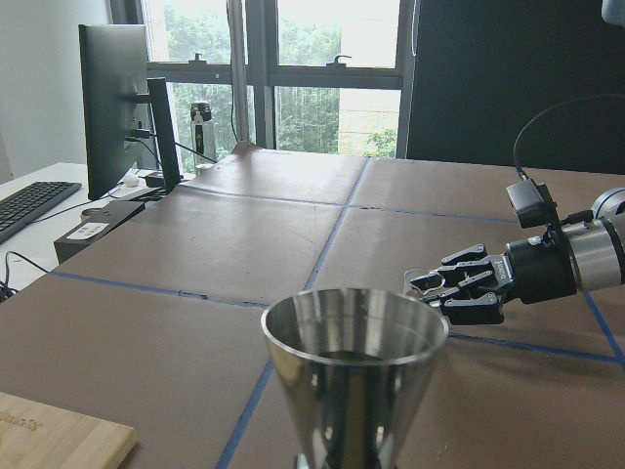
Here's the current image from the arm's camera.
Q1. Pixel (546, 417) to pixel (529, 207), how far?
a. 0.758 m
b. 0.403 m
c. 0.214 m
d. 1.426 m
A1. c

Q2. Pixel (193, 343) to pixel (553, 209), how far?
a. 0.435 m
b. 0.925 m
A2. a

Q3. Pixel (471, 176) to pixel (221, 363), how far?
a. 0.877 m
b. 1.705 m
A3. a

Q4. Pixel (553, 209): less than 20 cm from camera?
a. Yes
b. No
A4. b

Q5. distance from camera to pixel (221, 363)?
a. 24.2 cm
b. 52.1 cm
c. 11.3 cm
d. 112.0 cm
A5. b

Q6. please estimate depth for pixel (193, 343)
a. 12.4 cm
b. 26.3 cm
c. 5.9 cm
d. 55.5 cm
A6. d

